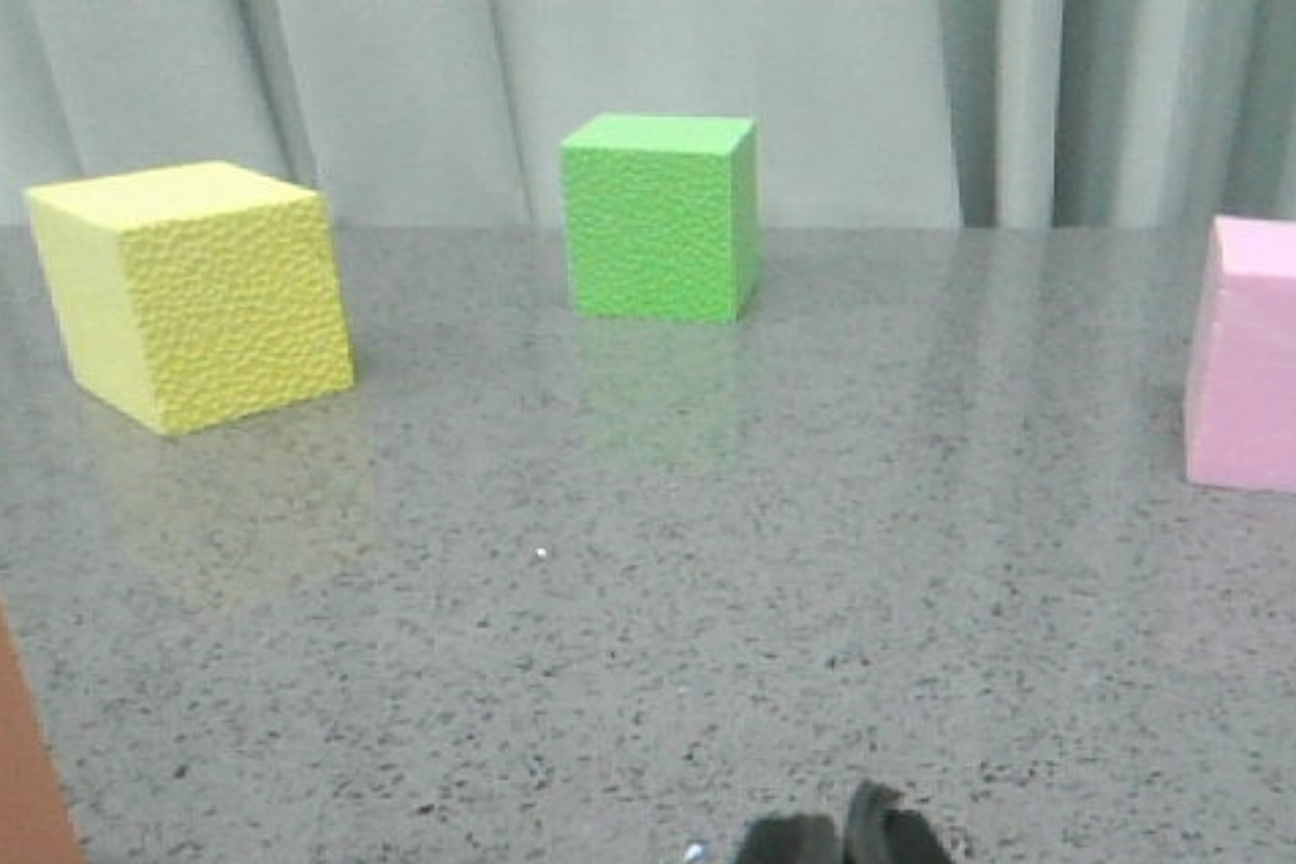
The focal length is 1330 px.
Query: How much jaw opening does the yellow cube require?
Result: 0.085 m
